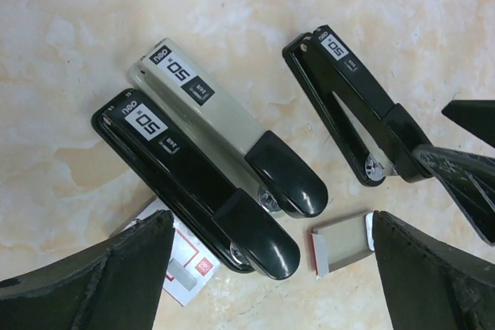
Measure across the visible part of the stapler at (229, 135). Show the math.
Real span ≈ 14.0 cm
Opposite edges: (144, 57), (316, 215)
Apparent span = √((316 - 144)² + (215 - 57)²) = 234 px
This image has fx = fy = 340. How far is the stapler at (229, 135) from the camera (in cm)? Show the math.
Depth = focal length × real span / apparent span = 340 × 14.0 / 234 = 20.3 cm
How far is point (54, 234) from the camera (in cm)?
20.3
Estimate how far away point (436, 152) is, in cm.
22.2
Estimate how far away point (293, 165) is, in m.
0.217
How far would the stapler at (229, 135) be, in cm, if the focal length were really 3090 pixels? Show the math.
Depth = focal length × real span / apparent span = 3090 × 14.0 / 234 = 184.9 cm
